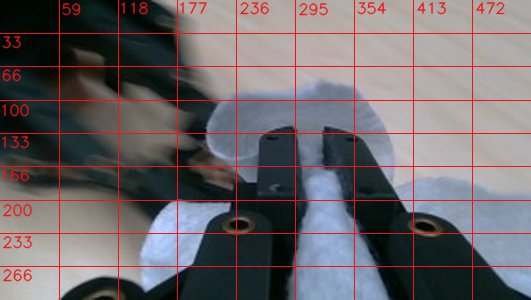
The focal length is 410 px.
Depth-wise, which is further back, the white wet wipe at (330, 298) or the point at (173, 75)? the point at (173, 75)
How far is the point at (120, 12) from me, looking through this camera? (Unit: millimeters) 148 mm
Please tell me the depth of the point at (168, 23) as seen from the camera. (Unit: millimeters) 149 mm
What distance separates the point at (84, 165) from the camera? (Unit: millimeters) 121 mm
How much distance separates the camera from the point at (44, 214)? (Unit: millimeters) 197 mm
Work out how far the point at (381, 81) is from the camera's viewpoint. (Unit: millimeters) 234 mm
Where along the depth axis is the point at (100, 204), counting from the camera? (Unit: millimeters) 199 mm
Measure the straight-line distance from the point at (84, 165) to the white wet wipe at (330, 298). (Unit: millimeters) 88 mm
